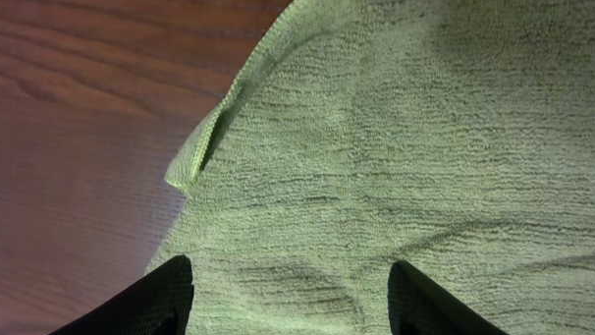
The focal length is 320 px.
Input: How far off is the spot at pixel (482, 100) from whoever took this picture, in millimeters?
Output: 161 mm
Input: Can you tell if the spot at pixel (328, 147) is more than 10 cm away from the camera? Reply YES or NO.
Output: YES
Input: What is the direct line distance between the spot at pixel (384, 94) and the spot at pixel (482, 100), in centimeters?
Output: 4.8 cm
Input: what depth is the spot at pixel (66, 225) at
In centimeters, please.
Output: 23.3 cm
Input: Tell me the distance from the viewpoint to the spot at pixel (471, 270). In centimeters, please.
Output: 17.6 cm
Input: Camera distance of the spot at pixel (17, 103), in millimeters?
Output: 214 mm
